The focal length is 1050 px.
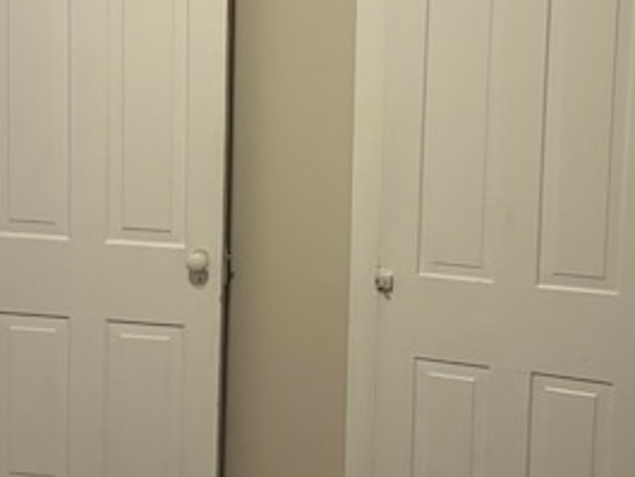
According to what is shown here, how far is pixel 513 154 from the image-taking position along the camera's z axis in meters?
2.49

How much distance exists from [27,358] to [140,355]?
33cm

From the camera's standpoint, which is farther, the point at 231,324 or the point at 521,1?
the point at 231,324

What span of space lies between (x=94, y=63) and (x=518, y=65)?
3.68ft

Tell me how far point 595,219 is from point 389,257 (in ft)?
1.73

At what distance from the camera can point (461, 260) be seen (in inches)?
102

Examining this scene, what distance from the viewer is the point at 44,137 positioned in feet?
9.31

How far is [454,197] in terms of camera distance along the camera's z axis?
257 cm

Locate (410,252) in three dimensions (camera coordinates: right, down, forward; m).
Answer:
(0.24, 0.04, 2.64)

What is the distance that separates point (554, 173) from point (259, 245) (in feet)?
2.78

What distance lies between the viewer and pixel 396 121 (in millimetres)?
2598

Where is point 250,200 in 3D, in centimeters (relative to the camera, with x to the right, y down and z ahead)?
(-18, -11, 287)

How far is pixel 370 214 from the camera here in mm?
2677

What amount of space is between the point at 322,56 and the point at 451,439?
3.40 feet

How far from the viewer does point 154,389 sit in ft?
9.58

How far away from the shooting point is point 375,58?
2.61 meters

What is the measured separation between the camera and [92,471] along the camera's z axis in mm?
2978

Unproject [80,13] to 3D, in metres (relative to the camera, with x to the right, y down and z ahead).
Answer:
(-0.63, -0.60, 2.76)

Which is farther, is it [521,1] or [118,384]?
[118,384]

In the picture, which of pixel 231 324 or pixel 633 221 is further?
pixel 231 324

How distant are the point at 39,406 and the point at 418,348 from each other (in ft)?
3.63
